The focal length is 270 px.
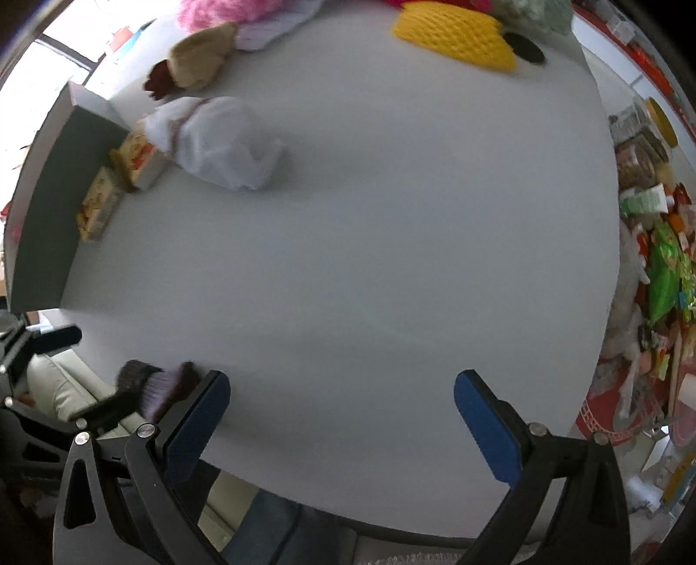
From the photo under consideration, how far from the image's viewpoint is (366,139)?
0.16 metres

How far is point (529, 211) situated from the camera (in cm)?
14.7

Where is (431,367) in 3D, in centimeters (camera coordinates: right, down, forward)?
(5.7, 4.5, 16.1)

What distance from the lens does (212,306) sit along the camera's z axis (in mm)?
179

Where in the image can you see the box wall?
[47,208]

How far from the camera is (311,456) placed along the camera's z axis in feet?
0.57

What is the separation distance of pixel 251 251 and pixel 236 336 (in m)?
0.06

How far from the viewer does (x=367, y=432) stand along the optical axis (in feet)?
0.55

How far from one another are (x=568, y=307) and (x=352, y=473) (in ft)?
0.68

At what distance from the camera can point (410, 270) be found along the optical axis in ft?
0.53

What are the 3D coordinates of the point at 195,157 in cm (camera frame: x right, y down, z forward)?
(-9.4, -9.1, 13.7)

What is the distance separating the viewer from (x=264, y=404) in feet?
0.58

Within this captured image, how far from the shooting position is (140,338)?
0.19 metres

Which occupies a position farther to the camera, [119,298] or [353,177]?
[119,298]

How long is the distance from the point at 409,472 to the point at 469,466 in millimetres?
48

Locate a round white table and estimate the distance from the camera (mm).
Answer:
(391, 217), 161 mm

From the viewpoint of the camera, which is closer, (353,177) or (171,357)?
(353,177)

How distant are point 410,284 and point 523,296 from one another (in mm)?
81
